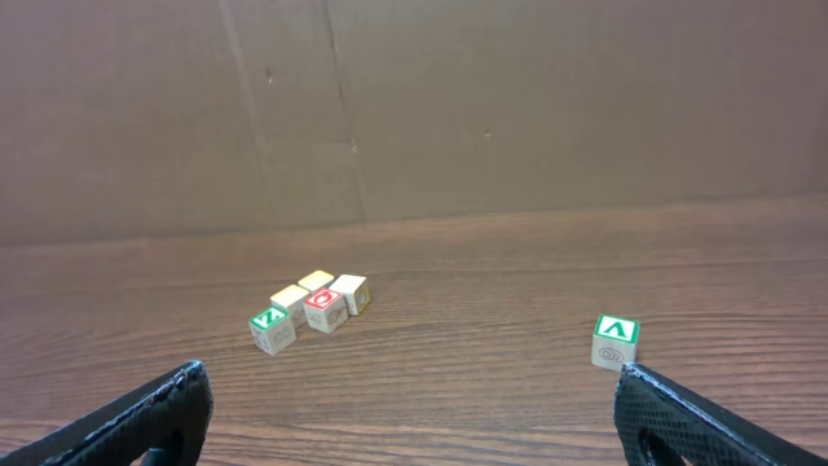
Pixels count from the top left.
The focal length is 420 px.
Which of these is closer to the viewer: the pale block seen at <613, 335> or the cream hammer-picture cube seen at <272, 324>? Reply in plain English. Comparing the pale block seen at <613, 335> with the cream hammer-picture cube seen at <272, 324>, the nearer to the camera is the pale block.
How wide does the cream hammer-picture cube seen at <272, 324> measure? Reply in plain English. To grasp the cream hammer-picture cube seen at <272, 324>, the gripper must open about 4.0 centimeters.
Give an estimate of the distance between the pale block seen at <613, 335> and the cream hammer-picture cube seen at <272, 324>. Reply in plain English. In the real scene, the pale block seen at <613, 335> and the cream hammer-picture cube seen at <272, 324> are separated by 29.3 centimeters, point to point.
